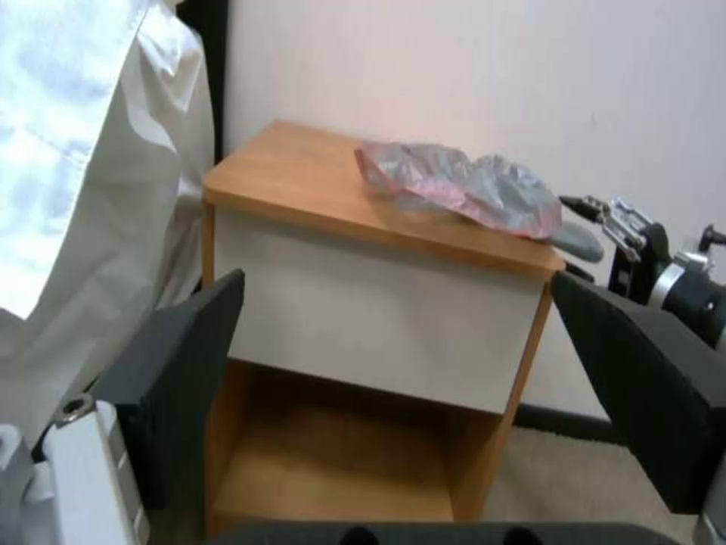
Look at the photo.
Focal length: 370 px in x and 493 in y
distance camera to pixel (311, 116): 66.8cm
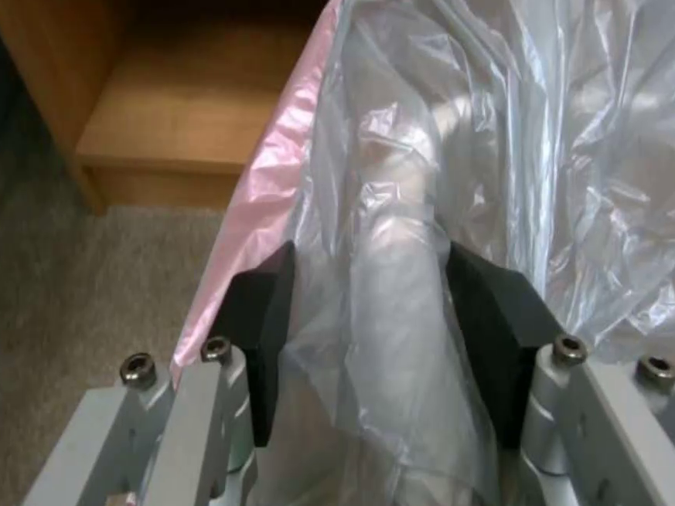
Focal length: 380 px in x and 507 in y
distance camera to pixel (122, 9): 43.8cm
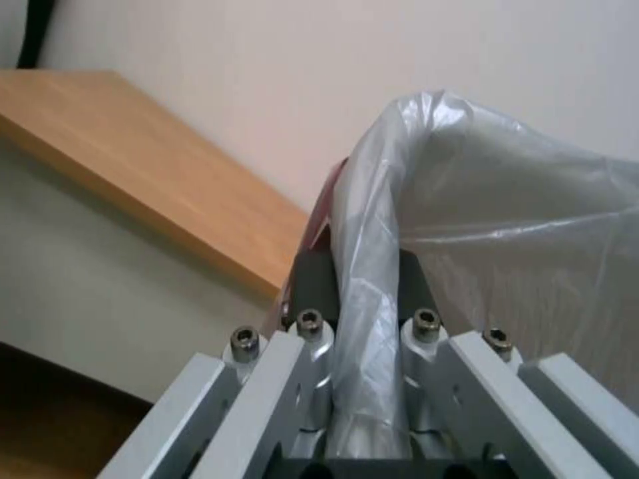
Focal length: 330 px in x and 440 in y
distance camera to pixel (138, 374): 32.4cm
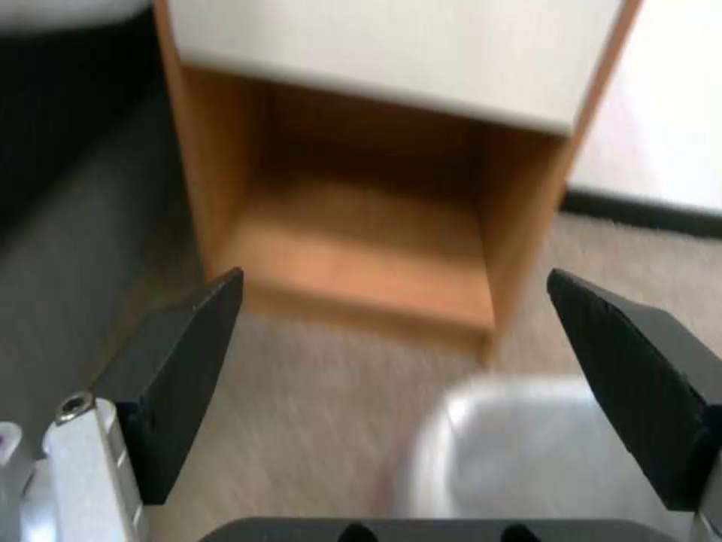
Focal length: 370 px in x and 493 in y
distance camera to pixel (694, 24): 55.9cm
